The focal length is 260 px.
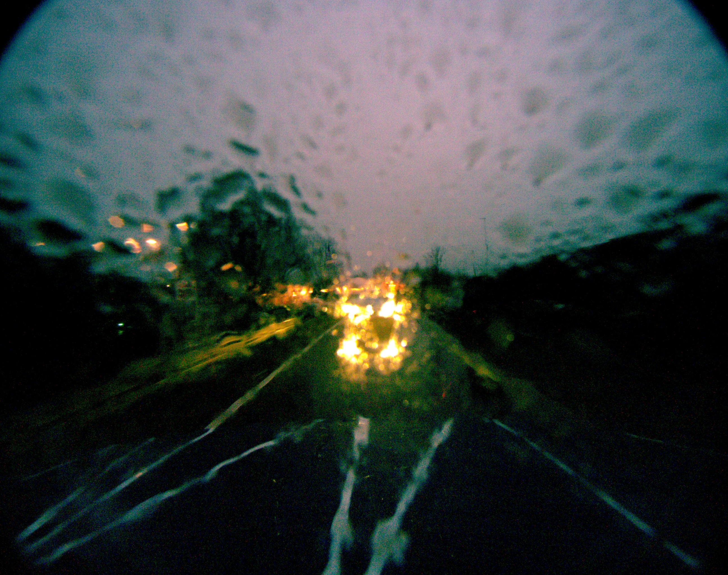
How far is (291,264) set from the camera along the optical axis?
1186 cm

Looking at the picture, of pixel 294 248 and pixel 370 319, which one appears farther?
pixel 294 248

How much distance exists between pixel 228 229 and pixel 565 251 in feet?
59.7

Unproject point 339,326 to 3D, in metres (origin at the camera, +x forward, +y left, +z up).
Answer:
(11.40, 1.17, -1.62)

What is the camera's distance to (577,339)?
576 inches

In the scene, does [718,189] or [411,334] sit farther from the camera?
[718,189]

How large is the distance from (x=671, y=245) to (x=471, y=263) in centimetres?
4526

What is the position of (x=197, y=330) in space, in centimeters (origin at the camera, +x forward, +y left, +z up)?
(2559, 1683, -397)

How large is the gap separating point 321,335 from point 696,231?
532 inches

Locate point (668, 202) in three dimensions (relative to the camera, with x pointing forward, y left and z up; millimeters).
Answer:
(39621, -46929, 13532)

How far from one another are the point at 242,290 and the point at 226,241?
7.27 ft

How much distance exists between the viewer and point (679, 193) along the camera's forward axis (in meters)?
37.7

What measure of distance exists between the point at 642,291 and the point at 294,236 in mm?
14860

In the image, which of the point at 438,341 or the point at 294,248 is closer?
the point at 438,341

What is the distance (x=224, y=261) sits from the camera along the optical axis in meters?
9.53

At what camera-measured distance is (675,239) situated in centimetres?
939

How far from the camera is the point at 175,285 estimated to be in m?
21.2

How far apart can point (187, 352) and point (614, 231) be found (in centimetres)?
2439

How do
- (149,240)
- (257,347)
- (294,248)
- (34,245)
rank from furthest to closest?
1. (149,240)
2. (294,248)
3. (257,347)
4. (34,245)

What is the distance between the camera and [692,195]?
37105mm

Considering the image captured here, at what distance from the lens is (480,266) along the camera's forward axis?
52.7 m

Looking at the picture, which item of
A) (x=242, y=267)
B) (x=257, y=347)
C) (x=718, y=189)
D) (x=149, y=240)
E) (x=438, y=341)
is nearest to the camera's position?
(x=257, y=347)

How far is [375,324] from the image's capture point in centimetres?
958
